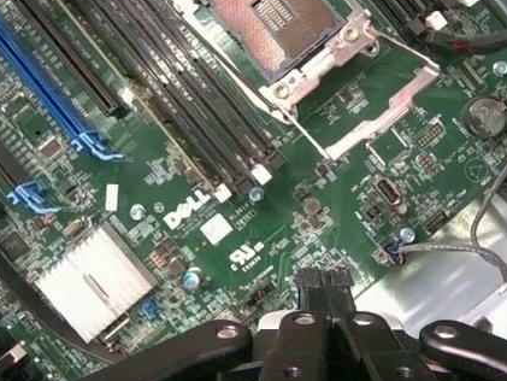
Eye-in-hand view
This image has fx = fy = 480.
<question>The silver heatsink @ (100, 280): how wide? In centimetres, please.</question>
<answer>4.5 centimetres wide.</answer>
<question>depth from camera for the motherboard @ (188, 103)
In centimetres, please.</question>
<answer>Roughly 24.6 centimetres from the viewpoint.</answer>
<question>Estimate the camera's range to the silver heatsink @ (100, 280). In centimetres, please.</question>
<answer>Approximately 23.5 centimetres.</answer>
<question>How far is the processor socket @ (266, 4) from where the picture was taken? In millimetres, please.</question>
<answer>248 millimetres, roughly.</answer>
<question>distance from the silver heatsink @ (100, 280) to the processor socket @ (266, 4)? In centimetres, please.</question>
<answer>About 16.4 centimetres apart.</answer>
